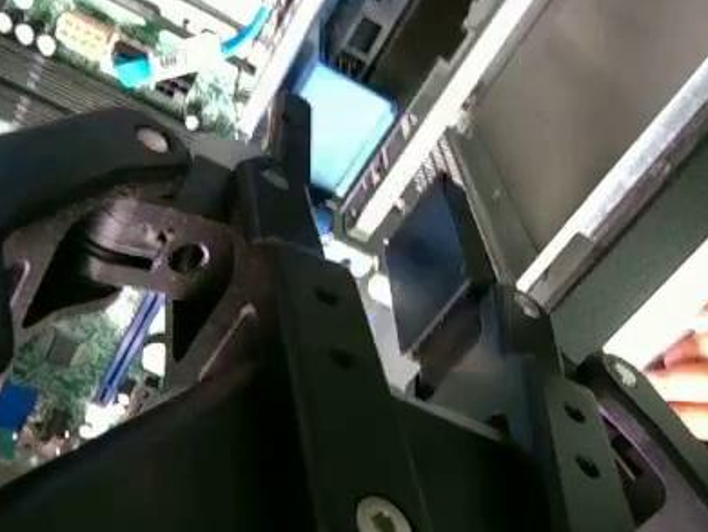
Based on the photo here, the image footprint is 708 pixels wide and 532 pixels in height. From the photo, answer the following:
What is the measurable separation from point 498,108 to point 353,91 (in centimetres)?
15.3

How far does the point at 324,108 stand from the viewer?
163 millimetres

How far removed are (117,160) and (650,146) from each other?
11.8cm

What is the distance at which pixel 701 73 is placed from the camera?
15.2cm

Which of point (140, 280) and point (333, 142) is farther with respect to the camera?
point (333, 142)

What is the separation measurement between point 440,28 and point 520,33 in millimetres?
164

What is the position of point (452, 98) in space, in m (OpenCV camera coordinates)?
(0.023, -0.039, 0.167)

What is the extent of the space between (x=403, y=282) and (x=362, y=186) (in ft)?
0.140

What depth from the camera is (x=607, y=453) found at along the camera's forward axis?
3.71 inches

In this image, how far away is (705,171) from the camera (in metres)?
0.158

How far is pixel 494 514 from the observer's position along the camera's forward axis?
3.29 inches

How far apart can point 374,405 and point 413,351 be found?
0.181 ft

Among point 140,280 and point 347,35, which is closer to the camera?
point 140,280

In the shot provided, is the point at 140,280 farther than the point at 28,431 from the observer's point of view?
No

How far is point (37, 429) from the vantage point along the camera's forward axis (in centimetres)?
39.7

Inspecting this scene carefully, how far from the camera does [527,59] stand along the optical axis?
293 mm

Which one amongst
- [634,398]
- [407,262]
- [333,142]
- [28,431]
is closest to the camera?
[634,398]

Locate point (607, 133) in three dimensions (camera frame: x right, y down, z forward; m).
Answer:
(0.075, -0.040, 0.216)

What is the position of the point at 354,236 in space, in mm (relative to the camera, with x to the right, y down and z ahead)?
(0, -8, 186)

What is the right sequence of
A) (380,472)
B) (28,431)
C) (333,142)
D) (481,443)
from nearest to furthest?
1. (380,472)
2. (481,443)
3. (333,142)
4. (28,431)

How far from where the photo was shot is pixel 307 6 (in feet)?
0.527

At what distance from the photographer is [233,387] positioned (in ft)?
0.264
